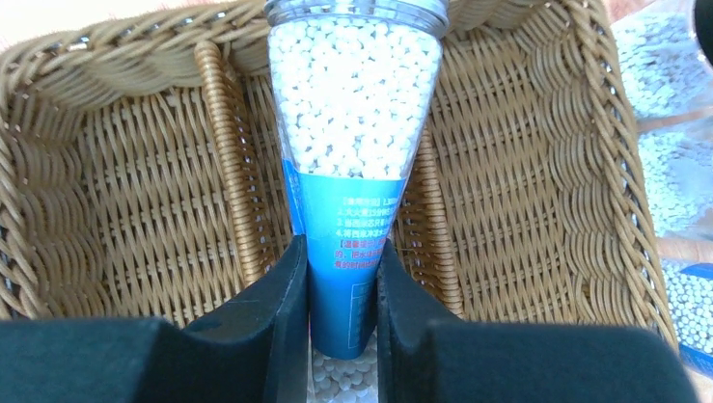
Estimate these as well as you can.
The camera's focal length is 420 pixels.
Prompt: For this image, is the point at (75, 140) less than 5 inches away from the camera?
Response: no

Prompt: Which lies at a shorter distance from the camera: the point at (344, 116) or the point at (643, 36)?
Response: the point at (344, 116)

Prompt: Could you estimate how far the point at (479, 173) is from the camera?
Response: 9.7 inches

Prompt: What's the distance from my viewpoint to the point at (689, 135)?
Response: 7.9 inches

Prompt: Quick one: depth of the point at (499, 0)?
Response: 8.0 inches

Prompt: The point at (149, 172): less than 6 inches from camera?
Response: no

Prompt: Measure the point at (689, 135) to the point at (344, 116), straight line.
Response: 7.5 inches

